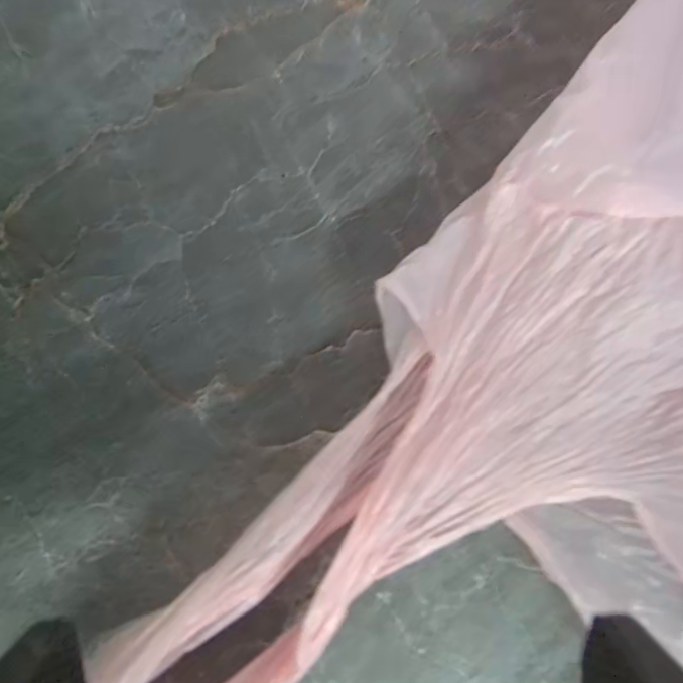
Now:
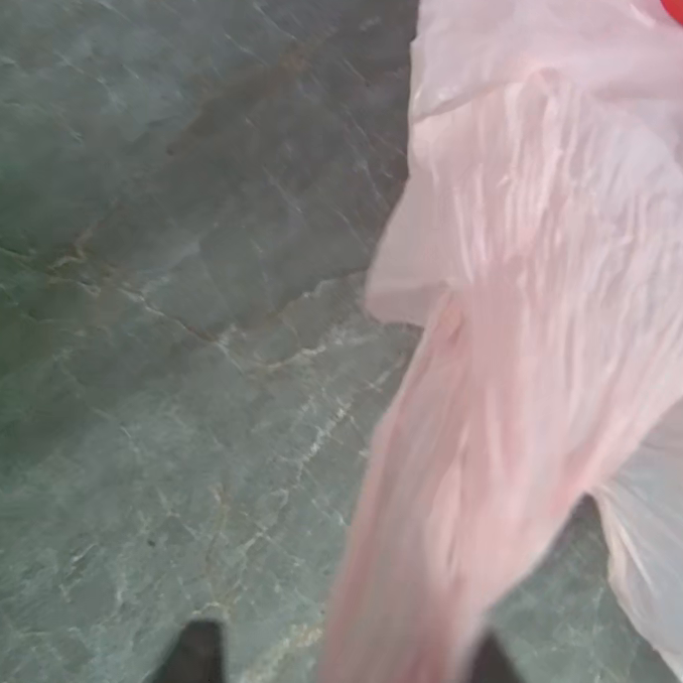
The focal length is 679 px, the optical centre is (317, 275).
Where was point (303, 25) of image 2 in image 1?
out of view
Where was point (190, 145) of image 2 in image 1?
[189, 97]
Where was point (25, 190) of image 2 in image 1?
out of view
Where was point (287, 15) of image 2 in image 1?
out of view
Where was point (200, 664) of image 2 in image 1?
on the gripper
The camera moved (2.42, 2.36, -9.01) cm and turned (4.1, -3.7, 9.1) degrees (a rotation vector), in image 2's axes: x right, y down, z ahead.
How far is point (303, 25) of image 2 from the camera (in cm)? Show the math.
Match in image 1: out of view, so can't triangulate
Depth by eye ≈ 31.7 cm
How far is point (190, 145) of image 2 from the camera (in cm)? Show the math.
Match in image 1: (189, 97)
Lens distortion: small, but non-square pixels can throw off triangulation
Depth by eye ≈ 29.2 cm
